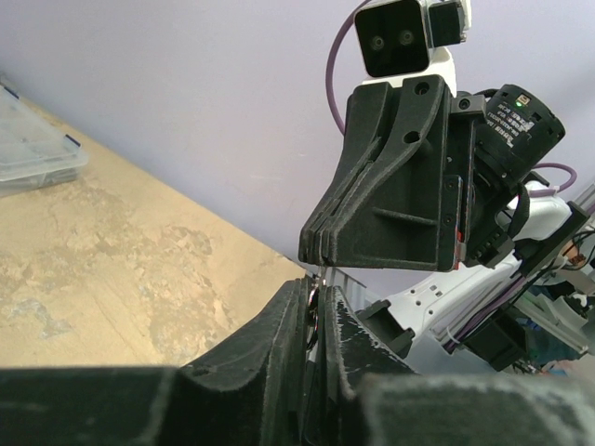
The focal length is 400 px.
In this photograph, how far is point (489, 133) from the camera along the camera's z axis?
0.848 feet

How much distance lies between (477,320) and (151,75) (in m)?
0.76

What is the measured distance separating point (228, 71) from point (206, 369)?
67.9 cm

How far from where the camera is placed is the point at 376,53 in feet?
0.79

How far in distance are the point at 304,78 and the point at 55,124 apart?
0.43 meters

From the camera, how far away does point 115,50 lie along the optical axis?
708 mm

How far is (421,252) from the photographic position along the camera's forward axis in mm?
195

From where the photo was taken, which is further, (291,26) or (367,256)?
(291,26)

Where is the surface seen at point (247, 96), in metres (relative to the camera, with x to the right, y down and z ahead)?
(-0.083, -0.216, 0.693)

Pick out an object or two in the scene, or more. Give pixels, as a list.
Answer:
- key [322, 275]

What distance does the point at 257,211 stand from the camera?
0.78 metres

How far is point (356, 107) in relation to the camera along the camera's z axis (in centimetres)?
21.8

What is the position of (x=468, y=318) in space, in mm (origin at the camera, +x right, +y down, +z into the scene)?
(341, 190, 765)

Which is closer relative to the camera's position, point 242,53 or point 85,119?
point 242,53

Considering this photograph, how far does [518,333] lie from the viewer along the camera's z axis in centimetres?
84.0

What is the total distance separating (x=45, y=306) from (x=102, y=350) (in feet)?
0.25

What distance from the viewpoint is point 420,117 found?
0.19m

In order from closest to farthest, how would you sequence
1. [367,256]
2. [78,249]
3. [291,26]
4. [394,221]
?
[367,256]
[394,221]
[78,249]
[291,26]
